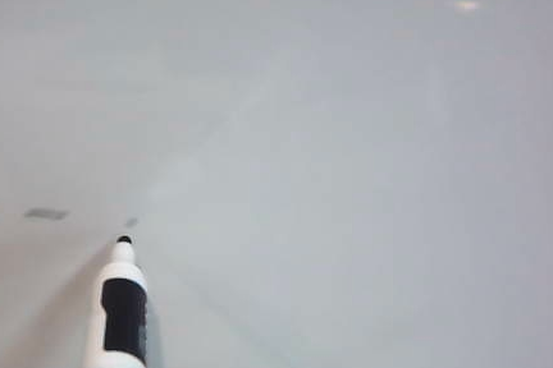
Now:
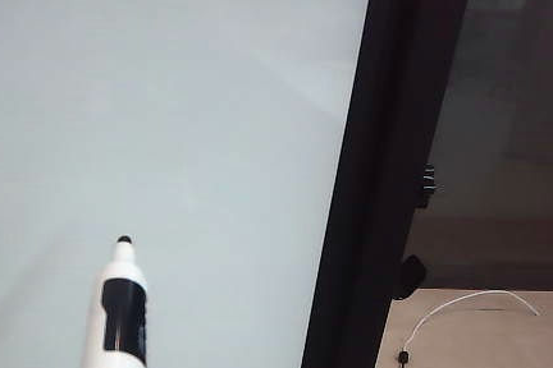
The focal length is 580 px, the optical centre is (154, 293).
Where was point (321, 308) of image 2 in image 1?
out of view
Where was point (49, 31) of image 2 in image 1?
out of view
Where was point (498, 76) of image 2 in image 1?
out of view
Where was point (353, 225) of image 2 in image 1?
out of view
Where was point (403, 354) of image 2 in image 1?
out of view
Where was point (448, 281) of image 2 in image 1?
out of view
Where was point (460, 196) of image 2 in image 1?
out of view
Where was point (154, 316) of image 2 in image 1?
out of view
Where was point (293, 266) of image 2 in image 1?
out of view
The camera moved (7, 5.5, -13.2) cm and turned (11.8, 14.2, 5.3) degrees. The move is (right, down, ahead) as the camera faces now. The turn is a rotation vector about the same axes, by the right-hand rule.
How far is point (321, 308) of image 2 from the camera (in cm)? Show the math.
Match in image 1: out of view, so can't triangulate
Depth by eye ~ 32.0 cm
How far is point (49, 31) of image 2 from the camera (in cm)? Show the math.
Match in image 1: out of view, so can't triangulate
Depth by eye ~ 26.3 cm
